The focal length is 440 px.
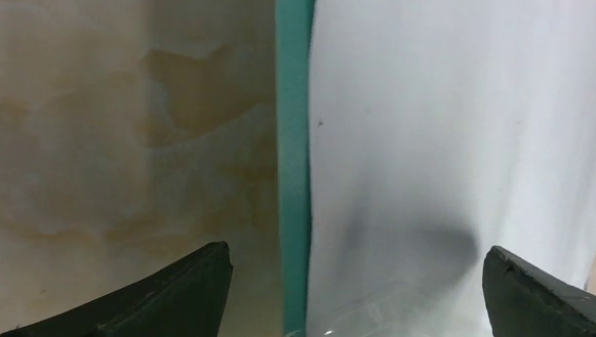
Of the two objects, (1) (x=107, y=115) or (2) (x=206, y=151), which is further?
(2) (x=206, y=151)

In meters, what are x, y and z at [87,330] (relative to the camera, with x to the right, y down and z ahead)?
(-0.037, 0.029, 0.080)

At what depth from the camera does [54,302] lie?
140 mm

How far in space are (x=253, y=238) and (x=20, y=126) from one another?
8.8 cm

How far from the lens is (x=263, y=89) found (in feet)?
0.558

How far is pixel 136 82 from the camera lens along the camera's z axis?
14.2cm

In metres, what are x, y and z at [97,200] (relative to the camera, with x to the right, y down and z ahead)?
(-0.060, 0.010, 0.142)

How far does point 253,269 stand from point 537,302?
0.117 m

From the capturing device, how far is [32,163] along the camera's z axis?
12.9cm

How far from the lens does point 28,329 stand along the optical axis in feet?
0.277

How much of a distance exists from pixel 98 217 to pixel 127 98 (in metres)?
0.037

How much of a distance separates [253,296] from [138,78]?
0.098 m

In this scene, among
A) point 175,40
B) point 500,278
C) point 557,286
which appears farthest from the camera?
point 175,40

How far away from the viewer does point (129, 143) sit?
0.144 meters

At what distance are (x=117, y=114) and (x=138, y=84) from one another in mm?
11

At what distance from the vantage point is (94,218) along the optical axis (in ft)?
0.466

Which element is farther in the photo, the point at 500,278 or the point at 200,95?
the point at 200,95

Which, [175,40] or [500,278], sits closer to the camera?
[500,278]

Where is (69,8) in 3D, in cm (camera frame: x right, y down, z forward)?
(-6.0, -4.2, 12.7)

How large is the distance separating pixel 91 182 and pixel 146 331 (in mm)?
61

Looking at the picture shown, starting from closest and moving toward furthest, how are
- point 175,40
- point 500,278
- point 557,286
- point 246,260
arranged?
point 557,286
point 500,278
point 175,40
point 246,260

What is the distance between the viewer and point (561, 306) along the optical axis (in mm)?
84

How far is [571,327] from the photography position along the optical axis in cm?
7.9
